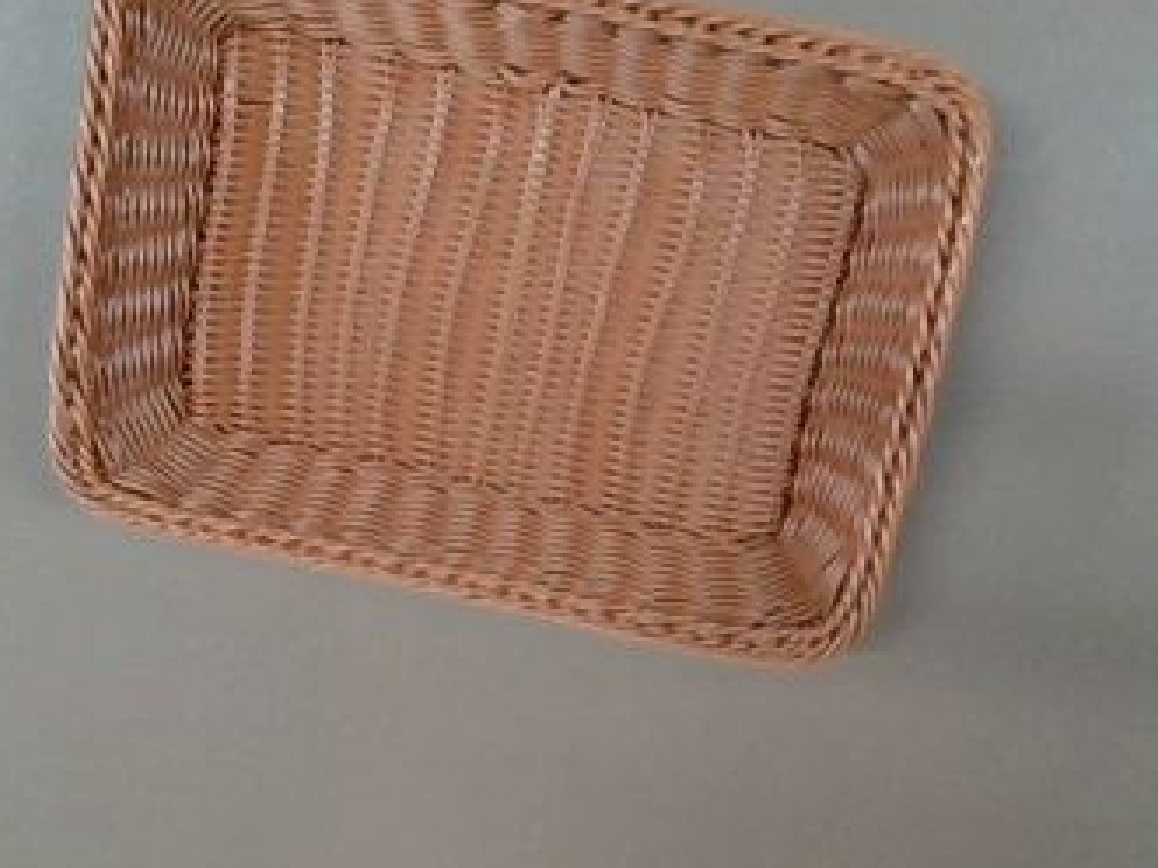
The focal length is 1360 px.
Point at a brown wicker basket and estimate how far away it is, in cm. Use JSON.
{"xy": [152, 348], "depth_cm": 57.9}
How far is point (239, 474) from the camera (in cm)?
58.5
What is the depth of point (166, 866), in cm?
65.6
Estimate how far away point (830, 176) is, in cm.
57.0
